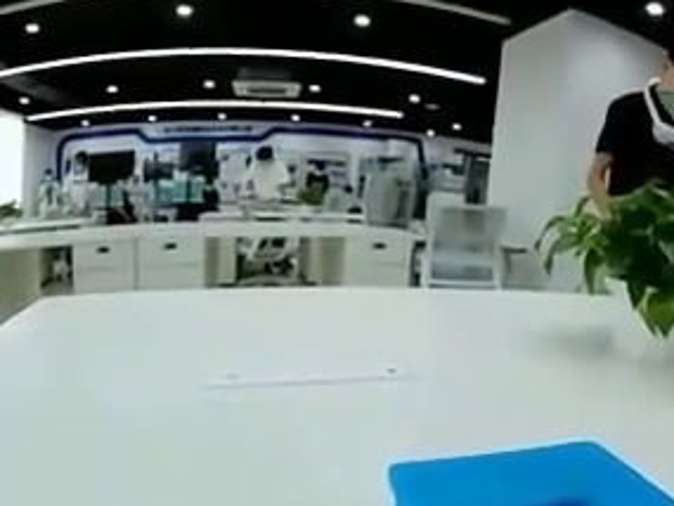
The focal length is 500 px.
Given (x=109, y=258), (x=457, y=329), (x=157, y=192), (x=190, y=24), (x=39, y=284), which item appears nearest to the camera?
(x=457, y=329)

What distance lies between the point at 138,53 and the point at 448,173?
360.2cm

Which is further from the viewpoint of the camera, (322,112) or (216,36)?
(322,112)

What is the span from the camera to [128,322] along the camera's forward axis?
82.2 cm

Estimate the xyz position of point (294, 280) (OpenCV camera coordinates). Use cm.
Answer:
(-37.9, 23.5, 445.2)

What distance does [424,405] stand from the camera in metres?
0.515

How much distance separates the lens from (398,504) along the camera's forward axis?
0.864 ft

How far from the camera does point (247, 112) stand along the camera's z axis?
5533 millimetres

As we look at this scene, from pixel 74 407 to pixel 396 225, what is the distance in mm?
3108

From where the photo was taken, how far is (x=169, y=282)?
2613 millimetres

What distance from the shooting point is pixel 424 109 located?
5357mm

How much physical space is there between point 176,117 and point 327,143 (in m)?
1.873

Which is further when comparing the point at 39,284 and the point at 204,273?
the point at 39,284

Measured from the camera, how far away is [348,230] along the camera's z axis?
113.70 inches

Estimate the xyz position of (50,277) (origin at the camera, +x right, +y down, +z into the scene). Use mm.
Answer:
(-2414, 73, 3705)

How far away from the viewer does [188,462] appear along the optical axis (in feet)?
1.271

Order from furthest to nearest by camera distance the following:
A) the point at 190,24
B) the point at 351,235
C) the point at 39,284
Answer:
the point at 190,24
the point at 39,284
the point at 351,235

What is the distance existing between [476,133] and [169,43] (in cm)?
344.6

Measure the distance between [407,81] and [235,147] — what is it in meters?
2.007

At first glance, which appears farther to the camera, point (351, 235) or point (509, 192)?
point (509, 192)

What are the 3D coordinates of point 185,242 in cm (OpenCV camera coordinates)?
(-81.9, -8.2, 262.3)

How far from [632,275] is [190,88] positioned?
5.731 metres

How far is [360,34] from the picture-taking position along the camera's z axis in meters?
4.706
